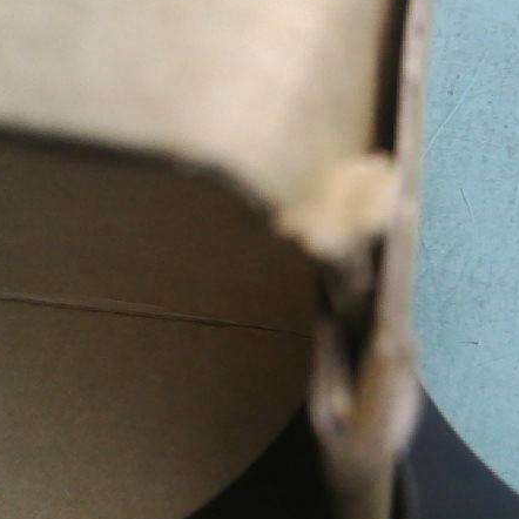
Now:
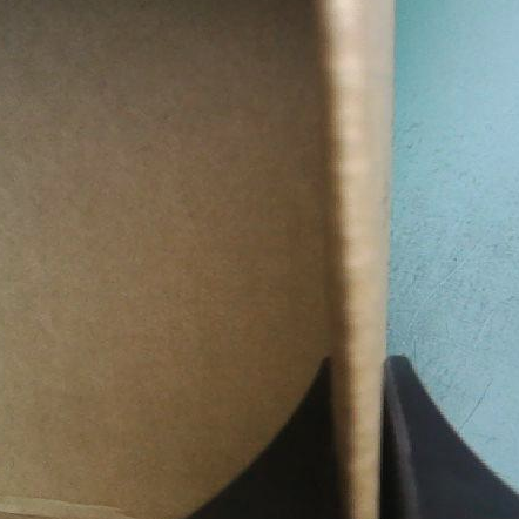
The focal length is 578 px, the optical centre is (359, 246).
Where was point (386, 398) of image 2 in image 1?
on the gripper
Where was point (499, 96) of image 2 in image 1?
out of view
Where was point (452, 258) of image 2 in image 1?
[446, 92]
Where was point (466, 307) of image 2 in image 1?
[486, 158]
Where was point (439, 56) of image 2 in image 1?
out of view
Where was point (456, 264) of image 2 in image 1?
[454, 100]
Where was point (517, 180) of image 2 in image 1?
out of view
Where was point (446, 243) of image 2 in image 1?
[432, 72]
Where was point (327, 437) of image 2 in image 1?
on the gripper
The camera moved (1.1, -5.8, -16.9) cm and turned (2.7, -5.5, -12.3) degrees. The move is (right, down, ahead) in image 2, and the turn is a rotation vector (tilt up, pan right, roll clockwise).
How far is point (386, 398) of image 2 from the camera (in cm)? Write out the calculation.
Same point in image 1: it moves with the camera, so can't triangulate
Depth by eye ≈ 9.9 cm
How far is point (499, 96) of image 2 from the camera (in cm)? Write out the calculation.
Same point in image 1: out of view, so can't triangulate
Depth by eye ≈ 50.1 cm
